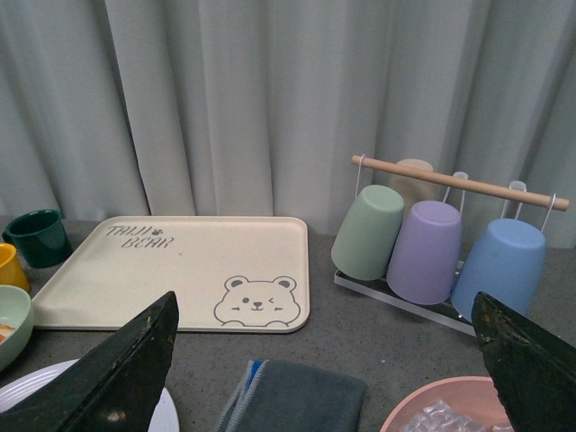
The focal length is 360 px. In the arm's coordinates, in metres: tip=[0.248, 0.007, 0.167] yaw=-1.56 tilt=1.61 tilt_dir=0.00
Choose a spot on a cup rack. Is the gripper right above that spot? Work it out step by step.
Cup rack: pixel (459, 183)
Spot straight below the gripper: below the picture
Error right in the picture ≈ 0.201 m
Error up in the picture ≈ 0.331 m
Picture right, in the arm's axes = (cos(yaw), sin(yaw)) = (cos(-1.56), sin(-1.56)) = (0.011, -1.000)
Picture up, in the arm's axes = (-sin(yaw), cos(yaw)) = (1.000, 0.011)
Move = error right × picture right + error up × picture up = 0.201 × (0.011, -1.000) + 0.331 × (1.000, 0.011) = (0.333, -0.197) m
Goal = tip + move = (0.248, 0.007) + (0.333, -0.197) = (0.581, -0.190) m
Length of the move = √(0.333² + (-0.197)²) = 0.387 m
Lined up (within 0.02 m)? 0.387 ≥ 0.02, so no
